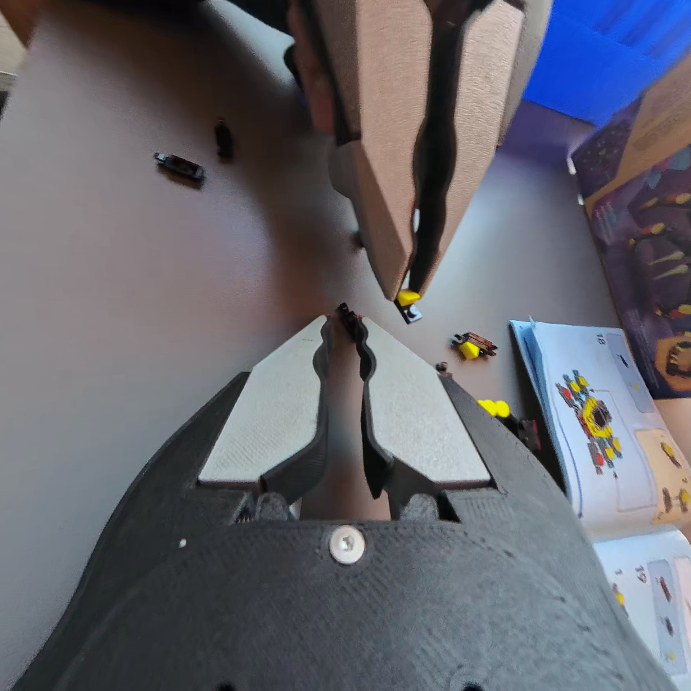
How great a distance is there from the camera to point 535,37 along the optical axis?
10.4 centimetres

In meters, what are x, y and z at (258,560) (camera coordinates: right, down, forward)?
(-0.014, 0.035, 0.048)

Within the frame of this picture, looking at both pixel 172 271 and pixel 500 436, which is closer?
pixel 500 436

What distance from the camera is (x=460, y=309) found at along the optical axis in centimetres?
17.9

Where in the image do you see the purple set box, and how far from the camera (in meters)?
(654,261), 0.190 meters

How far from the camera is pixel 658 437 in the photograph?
179 millimetres

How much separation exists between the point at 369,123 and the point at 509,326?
0.147m

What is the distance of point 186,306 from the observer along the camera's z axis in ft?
0.455

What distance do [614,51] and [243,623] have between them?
0.357 metres

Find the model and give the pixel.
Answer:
[495, 407]

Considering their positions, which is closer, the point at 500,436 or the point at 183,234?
the point at 500,436

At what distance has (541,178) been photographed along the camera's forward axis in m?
0.227

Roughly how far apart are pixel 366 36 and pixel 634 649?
0.143 m

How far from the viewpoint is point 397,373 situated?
0.096 m

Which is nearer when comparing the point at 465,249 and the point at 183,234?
the point at 183,234

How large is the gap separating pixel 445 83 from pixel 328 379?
12.6 centimetres

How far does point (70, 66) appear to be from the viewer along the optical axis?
150 millimetres

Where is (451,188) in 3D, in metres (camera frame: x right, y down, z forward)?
(0.041, -0.061, 0.112)

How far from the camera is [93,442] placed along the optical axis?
118 mm
